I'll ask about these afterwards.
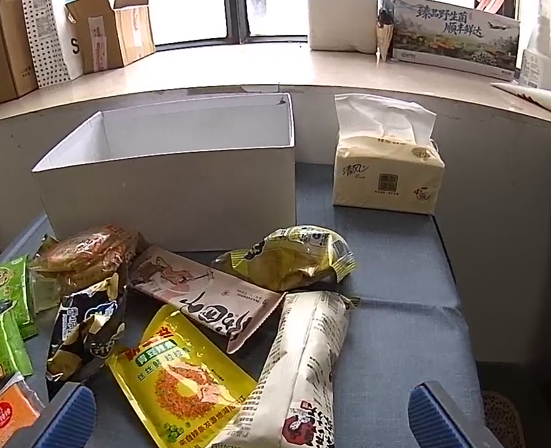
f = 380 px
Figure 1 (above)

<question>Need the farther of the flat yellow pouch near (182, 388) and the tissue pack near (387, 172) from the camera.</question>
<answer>Depth comparison of the flat yellow pouch near (182, 388) and the tissue pack near (387, 172): the farther is the tissue pack.</answer>
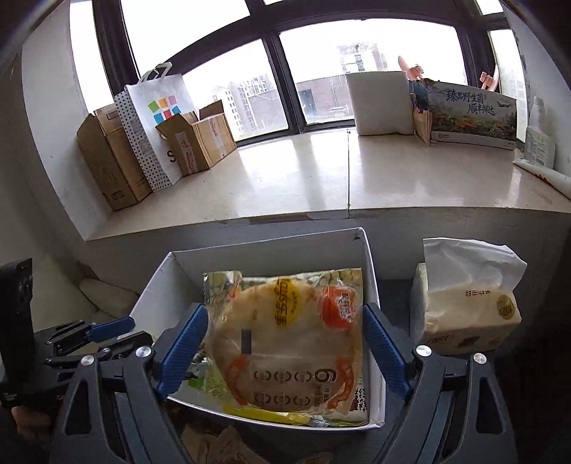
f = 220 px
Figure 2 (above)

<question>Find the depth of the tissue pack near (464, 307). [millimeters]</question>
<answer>Seen from the camera, the tissue pack near (464, 307) lies at a depth of 160mm.</answer>
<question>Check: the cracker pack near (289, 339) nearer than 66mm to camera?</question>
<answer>no</answer>
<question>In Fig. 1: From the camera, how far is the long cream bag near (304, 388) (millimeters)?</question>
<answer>Looking through the camera, the long cream bag near (304, 388) is about 197mm away.</answer>
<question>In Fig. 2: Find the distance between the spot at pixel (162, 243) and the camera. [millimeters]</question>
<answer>From where the picture was taken, the spot at pixel (162, 243) is about 416mm away.</answer>
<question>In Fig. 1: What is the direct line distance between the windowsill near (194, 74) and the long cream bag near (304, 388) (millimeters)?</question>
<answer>In the real scene, the windowsill near (194, 74) and the long cream bag near (304, 388) are separated by 593mm, point to point.</answer>
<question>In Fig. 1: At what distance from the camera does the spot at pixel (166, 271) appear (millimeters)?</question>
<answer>The distance from the camera to the spot at pixel (166, 271) is 356mm.</answer>
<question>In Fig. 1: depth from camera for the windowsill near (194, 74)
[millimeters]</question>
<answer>The estimated depth of the windowsill near (194, 74) from the camera is 637mm.</answer>
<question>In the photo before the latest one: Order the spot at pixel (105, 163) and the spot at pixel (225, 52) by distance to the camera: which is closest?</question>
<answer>For the spot at pixel (105, 163) versus the spot at pixel (225, 52), closer to the camera is the spot at pixel (105, 163).</answer>
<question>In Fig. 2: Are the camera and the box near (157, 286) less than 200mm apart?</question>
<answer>no</answer>
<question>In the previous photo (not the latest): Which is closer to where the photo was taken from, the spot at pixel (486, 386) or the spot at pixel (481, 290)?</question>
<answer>Looking at the spot at pixel (486, 386) and the spot at pixel (481, 290), the camera sits closer to the spot at pixel (481, 290).</answer>
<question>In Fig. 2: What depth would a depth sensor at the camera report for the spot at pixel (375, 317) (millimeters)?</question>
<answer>The estimated depth of the spot at pixel (375, 317) from the camera is 93mm.</answer>
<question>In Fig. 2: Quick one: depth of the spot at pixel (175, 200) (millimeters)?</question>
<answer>The camera sees the spot at pixel (175, 200) at a depth of 494mm.</answer>
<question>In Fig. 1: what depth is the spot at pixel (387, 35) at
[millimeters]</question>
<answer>The camera depth at the spot at pixel (387, 35) is 697mm.</answer>
